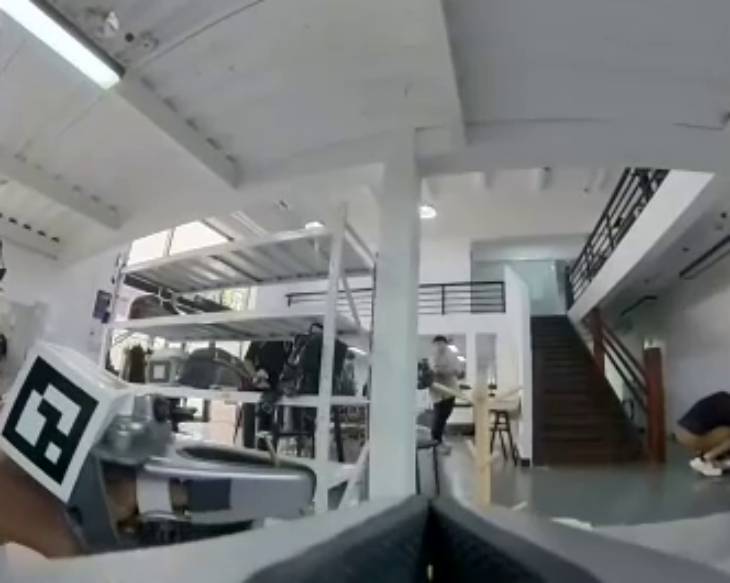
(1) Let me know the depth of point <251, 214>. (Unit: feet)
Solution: 25.0 feet.
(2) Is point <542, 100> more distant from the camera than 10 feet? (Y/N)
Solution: N.
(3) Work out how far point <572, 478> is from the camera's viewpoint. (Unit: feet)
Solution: 8.3 feet.
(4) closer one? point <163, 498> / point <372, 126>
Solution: Point <163, 498>.
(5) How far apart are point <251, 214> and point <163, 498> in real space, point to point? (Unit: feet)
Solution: 26.4 feet.
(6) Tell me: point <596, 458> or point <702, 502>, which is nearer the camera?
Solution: Point <702, 502>.
